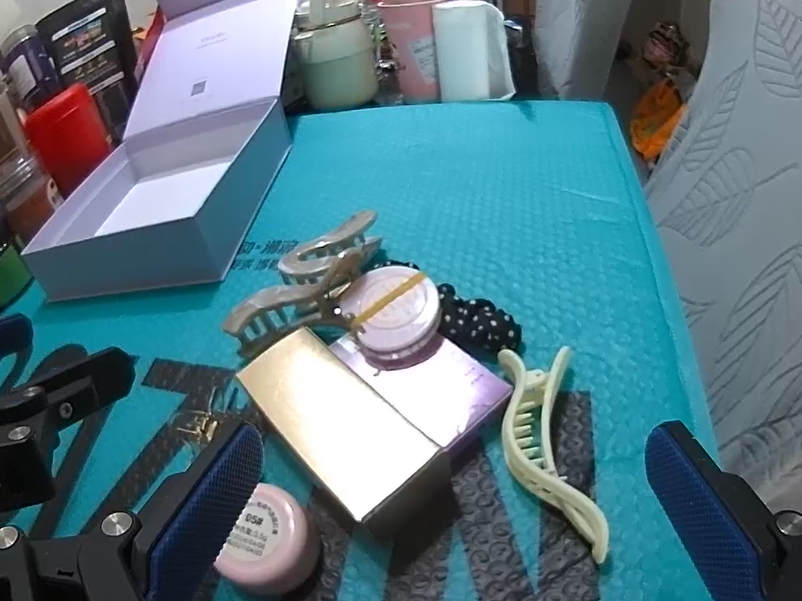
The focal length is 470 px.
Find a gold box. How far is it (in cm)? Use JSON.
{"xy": [343, 435], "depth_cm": 17.5}
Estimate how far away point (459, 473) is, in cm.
19.8
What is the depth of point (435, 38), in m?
0.480
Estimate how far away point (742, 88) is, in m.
0.346
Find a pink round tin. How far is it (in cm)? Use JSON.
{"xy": [392, 317], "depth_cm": 23.4}
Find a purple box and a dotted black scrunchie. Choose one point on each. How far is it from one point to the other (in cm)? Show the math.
Purple box: at (456, 386), depth: about 21.7 cm
Dotted black scrunchie: at (482, 320), depth: about 23.8 cm
Gap across the image: about 3.3 cm
Depth gap = 23.8 - 21.7 = 2.1 cm
Straight-line distance = sqrt(gap across the image^2 + depth gap^2) = sqrt(3.3^2 + 2.1^2) = 3.9 cm
